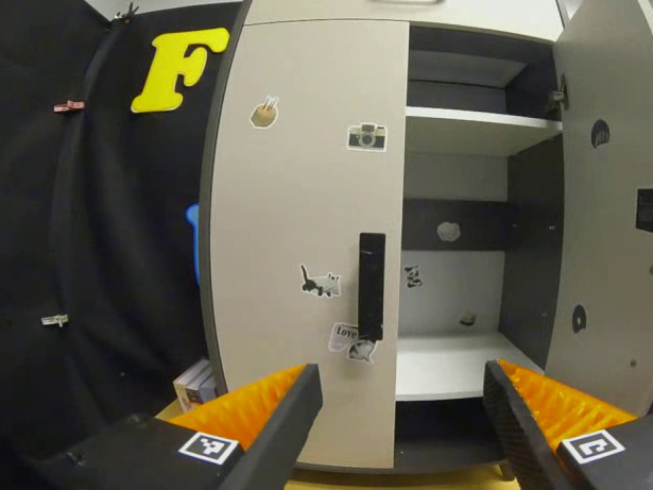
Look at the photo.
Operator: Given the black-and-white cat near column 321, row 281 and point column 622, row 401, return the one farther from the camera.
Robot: It's the black-and-white cat near column 321, row 281.
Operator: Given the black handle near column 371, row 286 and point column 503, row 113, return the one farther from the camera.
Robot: It's point column 503, row 113.
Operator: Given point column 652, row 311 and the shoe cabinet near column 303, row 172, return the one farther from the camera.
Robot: It's the shoe cabinet near column 303, row 172.
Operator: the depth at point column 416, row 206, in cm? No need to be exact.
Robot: Maybe 69 centimetres.
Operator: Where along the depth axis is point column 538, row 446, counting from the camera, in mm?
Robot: Estimated at 74 millimetres.
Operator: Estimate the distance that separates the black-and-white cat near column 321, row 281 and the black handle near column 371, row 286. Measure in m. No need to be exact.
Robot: About 0.07 metres, straight-line.
